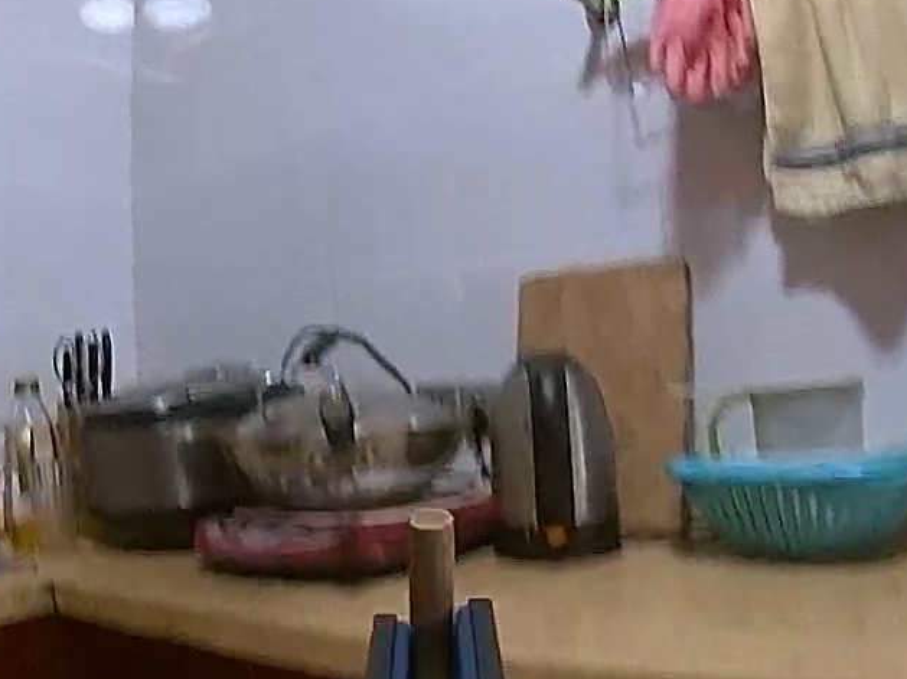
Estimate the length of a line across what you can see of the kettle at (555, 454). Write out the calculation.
Physical span ≈ 13.7 cm
Endpoints: (491, 457), (614, 452)
Apparent span = √((614 - 491)² + (457 - 452)²) = 123 px
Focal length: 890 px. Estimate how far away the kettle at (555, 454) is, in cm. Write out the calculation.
Depth = focal length · physical span / apparent span = 890 · 13.7 / 123 = 99.1 cm
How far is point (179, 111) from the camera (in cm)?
171.7
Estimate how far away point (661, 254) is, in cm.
114.9
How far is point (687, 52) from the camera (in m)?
0.972
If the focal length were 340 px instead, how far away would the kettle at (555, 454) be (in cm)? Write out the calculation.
Depth = focal length · physical span / apparent span = 340 · 13.7 / 123 = 37.9 cm
